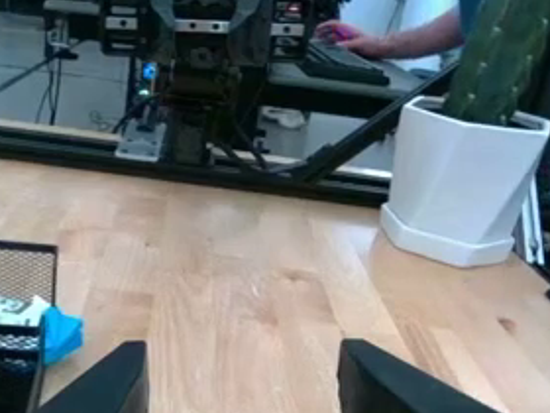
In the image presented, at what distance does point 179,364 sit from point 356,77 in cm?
95.6

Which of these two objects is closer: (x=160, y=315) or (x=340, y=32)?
(x=160, y=315)

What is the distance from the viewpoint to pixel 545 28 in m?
0.605

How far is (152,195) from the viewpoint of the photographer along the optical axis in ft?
2.203

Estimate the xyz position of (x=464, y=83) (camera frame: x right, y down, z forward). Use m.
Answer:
(0.172, -0.113, 0.633)

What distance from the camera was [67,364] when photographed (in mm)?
368

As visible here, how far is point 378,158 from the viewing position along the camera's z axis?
34.20 inches

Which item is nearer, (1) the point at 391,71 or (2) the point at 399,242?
(2) the point at 399,242

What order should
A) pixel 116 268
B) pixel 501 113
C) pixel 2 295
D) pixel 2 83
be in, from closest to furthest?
1. pixel 2 295
2. pixel 116 268
3. pixel 501 113
4. pixel 2 83

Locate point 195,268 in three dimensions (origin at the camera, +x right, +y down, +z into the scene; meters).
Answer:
(-0.068, 0.052, 0.529)

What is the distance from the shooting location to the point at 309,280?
550mm

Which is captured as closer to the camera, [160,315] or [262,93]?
[160,315]

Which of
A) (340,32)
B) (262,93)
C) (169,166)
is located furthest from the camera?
(340,32)

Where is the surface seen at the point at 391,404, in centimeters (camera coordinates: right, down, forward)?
(1.5, 2.6, 8.4)

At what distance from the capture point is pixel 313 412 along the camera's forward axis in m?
0.375

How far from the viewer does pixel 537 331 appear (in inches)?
21.17

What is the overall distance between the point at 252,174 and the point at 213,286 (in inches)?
10.48

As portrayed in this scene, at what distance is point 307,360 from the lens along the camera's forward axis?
42.6 cm

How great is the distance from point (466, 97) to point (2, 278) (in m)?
0.445

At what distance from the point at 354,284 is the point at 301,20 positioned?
0.235 m

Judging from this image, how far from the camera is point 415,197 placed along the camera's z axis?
647 millimetres

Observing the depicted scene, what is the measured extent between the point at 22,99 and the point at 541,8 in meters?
4.457

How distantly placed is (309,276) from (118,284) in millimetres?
167
